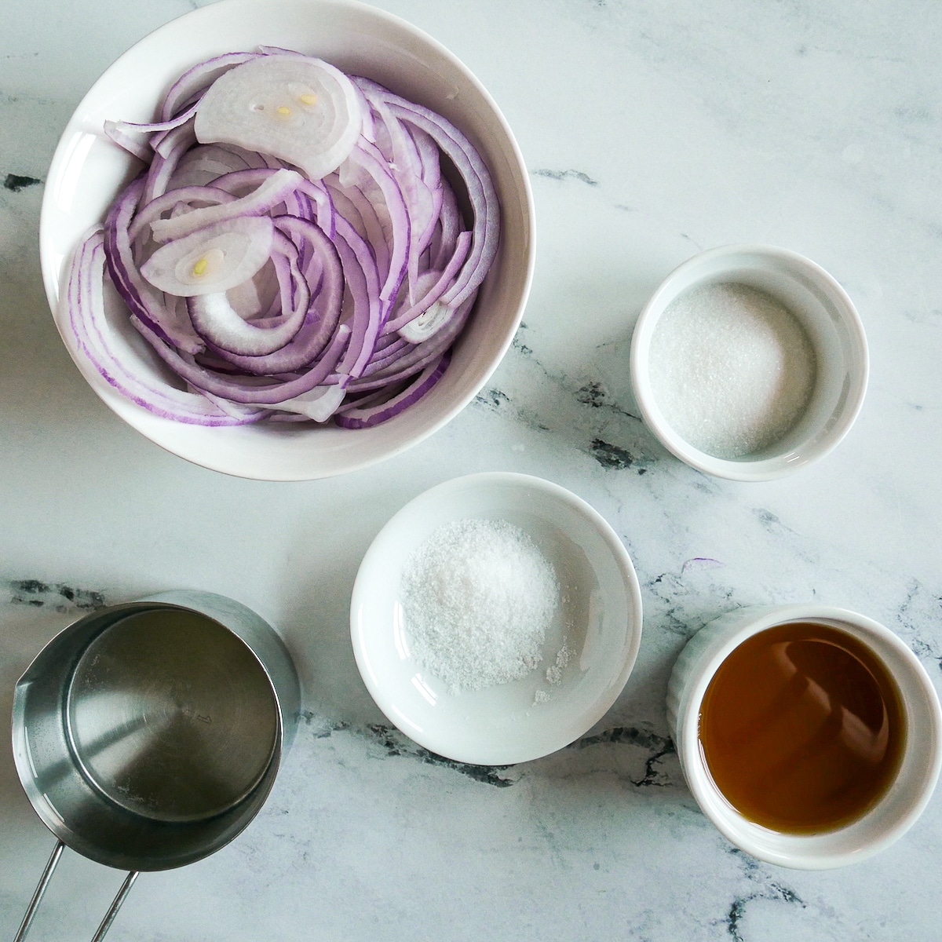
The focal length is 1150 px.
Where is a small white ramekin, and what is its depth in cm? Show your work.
Pixel: (819, 330)
Opposite edges: (721, 246), (814, 460)
Size in the image = √((814 - 721)² + (460 - 246)²) = 233 px
Physical size ≈ 6.9 cm
Distance = focal length · physical size / size in the image = 1150 · 6.9 / 233 = 34.1 cm
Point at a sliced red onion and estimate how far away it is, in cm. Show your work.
Pixel: (289, 246)
Opposite edges: (71, 303), (493, 190)
Size in the image = √((493 - 71)² + (303 - 190)²) = 437 px
Physical size ≈ 12.0 cm
Distance = focal length · physical size / size in the image = 1150 · 12.0 / 437 = 31.6 cm
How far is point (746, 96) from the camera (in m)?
0.362
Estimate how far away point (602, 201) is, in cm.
36.1
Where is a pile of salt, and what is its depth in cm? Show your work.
Pixel: (479, 603)
Opposite edges: (471, 689), (484, 520)
Size in the image = √((484 - 471)² + (689 - 520)²) = 169 px
Physical size ≈ 5.3 cm
Distance = focal length · physical size / size in the image = 1150 · 5.3 / 169 = 36.1 cm
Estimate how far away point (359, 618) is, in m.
0.347
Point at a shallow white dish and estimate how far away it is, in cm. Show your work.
Pixel: (514, 701)
Opposite edges: (399, 726), (607, 526)
Size in the image = √((607 - 399)² + (726 - 526)²) = 289 px
Physical size ≈ 9.0 cm
Distance = focal length · physical size / size in the image = 1150 · 9.0 / 289 = 35.8 cm
